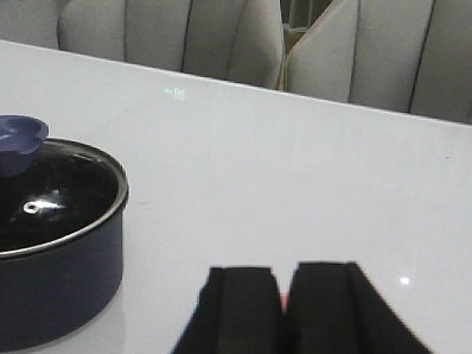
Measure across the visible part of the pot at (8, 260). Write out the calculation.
True size ≈ 17.0 cm
Opposite edges: (11, 115), (11, 349)
Size in the image = 349 - 115 = 234 px
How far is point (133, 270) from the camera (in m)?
0.514
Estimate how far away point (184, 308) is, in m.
0.477
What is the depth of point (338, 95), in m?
1.140
